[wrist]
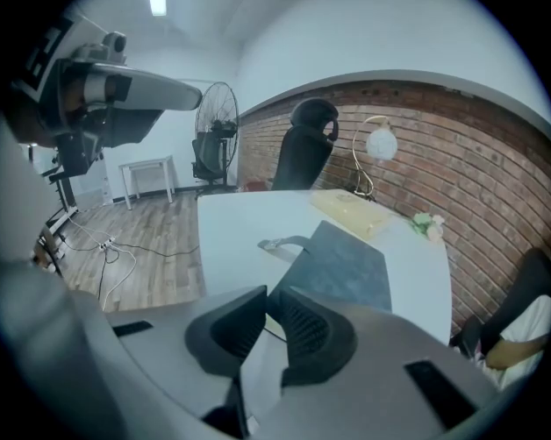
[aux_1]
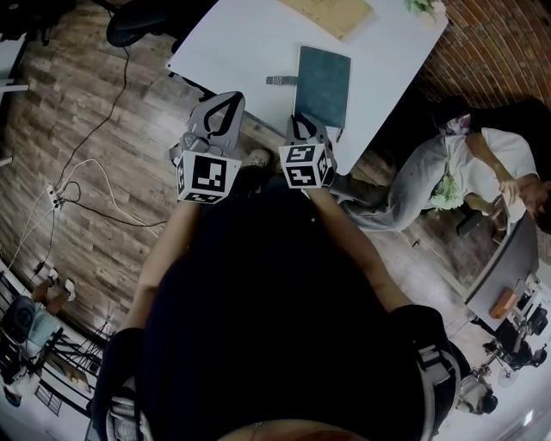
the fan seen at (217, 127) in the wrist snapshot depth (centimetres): 97.2
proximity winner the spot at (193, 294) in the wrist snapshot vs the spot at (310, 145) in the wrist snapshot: spot at (310, 145) in the wrist snapshot
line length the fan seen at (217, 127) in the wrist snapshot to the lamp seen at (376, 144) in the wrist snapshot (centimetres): 119.1
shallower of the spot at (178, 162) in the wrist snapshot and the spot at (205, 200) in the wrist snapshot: spot at (205, 200) in the wrist snapshot
